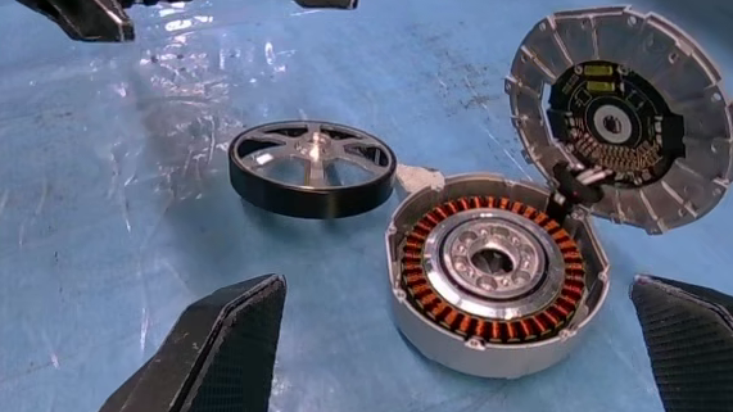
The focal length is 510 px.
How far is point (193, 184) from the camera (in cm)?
27.8
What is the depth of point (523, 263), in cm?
21.0
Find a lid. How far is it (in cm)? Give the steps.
Location: (614, 93)
Opposite edges: (527, 37), (726, 190)
Size in the image = √((726 - 527)² + (190 - 37)²) = 251 px
Real size ≈ 8.8 cm
Distance from the camera = focal length × real size / size in the image = 510 × 8.8 / 251 = 17.9 cm
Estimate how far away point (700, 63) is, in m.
0.149
